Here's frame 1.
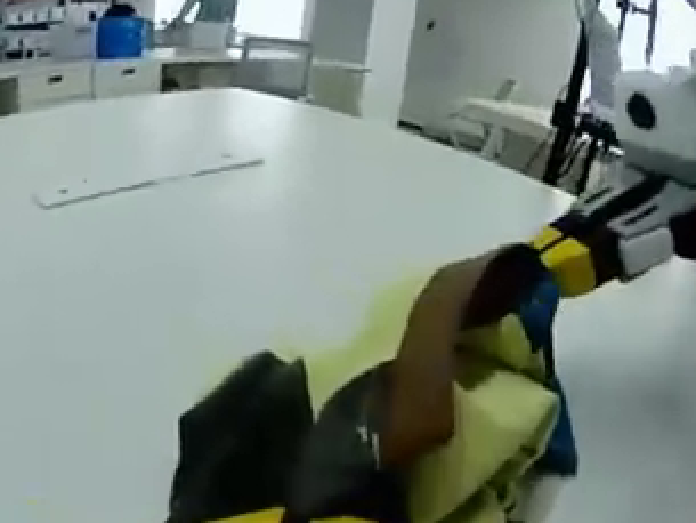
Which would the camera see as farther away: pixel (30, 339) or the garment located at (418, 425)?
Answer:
Pixel (30, 339), it's more distant.
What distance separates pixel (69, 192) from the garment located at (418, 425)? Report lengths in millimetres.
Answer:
Around 443 mm, point to point.
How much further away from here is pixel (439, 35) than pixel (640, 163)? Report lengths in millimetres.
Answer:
Pixel (439, 35) is farther by 4618 mm.
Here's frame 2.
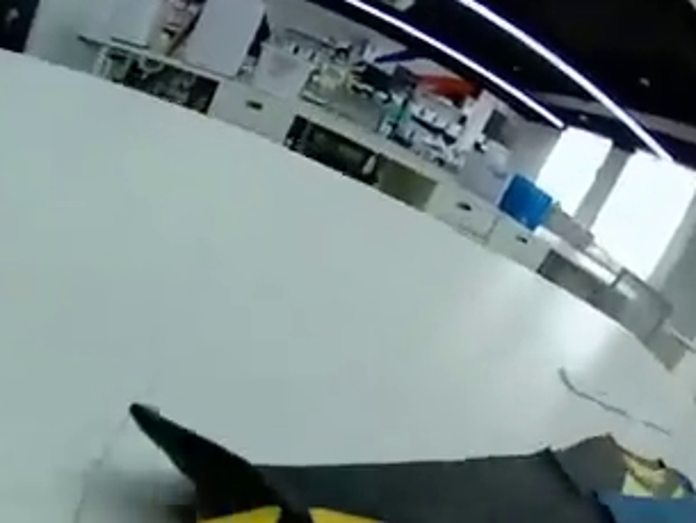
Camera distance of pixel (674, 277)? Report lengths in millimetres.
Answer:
Approximately 4018 mm.
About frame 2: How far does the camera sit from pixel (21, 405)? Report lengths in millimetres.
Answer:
Looks like 162 mm.
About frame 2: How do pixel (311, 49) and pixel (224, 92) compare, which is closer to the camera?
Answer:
It looks like pixel (224, 92) is nearer.
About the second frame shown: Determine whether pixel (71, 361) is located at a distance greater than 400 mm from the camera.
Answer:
No
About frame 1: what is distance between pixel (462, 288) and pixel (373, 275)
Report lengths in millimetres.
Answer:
Best guess: 196 mm.
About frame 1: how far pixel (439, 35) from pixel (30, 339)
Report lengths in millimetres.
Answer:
Approximately 5451 mm.
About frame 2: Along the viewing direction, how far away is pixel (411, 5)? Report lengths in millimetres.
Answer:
5846 mm, roughly.
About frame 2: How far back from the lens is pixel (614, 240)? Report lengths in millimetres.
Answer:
It's about 5559 mm away.
